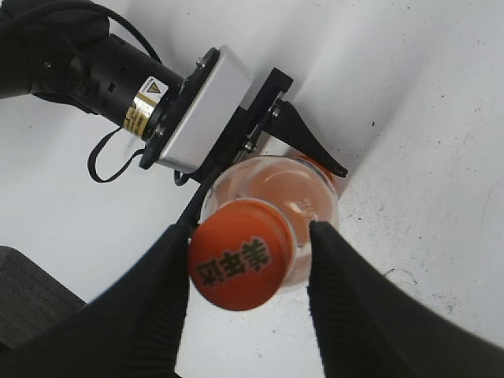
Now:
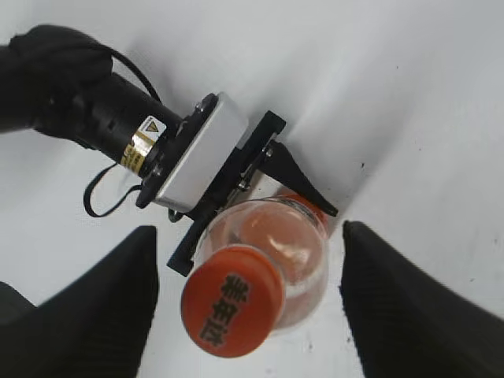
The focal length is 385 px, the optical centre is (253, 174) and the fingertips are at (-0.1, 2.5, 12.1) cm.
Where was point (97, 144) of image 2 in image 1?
[98, 108]
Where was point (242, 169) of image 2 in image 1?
[248, 131]
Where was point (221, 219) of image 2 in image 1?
[227, 176]
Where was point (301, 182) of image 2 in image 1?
[309, 142]
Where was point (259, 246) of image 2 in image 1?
[268, 200]
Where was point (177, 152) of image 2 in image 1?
[180, 110]
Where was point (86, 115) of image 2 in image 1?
[84, 78]
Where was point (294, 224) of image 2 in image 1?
[305, 181]
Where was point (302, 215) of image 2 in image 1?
[312, 172]
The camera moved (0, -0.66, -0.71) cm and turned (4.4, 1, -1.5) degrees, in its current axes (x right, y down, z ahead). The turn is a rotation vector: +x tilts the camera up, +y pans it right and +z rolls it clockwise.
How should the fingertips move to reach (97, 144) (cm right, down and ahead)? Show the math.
In image 1: (98, 108)
Lens distortion: small
Corrected for the turn = (98, 108) rotated by (-4.4, -1, 1.5) degrees = (93, 134)
Disparity in y = 134 - 144 = -10 px
Pixels from centre = 134 - 174 = -40 px
Depth = (focal length · move down - pixels from centre · move ahead) / disparity = (385 · (-0.66) - (-40) · (-0.71)) / (-10) = (-254.1 - 28.4) / (-10) = -282.5 / (-10) = 28.2 cm
Right of the camera = (x - centre x) · depth / focal length = (97 - 253) · 28.2 / 385 = -11.4 cm
Down from the camera = (y - centre y) · depth / focal length = (144 - 174) · 28.2 / 385 = -2.2 cm
Offset = (right, down, depth) - fingertips = (-11.4, -2.2, 28.2) - (-0.1, 2.5, 12.1) = (-11.3, -4.7, 16.1) cm
Between the fingers? no
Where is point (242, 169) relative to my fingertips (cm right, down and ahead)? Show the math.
In image 1: (248, 131)
Lens distortion: small
Corrected for the turn = (248, 131) rotated by (-4.4, -1, 1.5) degrees = (242, 161)
Disparity in y = 161 - 169 = -8 px, too small to triangulate
Depth by eye ≈ 28.8 cm
Right of the camera = (x - centre x) · depth / focal length = (242 - 253) · 28.8 / 385 = -0.8 cm
Down from the camera = (y - centre y) · depth / focal length = (169 - 174) · 28.8 / 385 = -0.4 cm
Offset = (right, down, depth) - fingertips = (-0.8, -0.4, 28.8) - (-0.1, 2.5, 12.1) = (-0.7, -2.9, 16.7) cm
Between the fingers? no
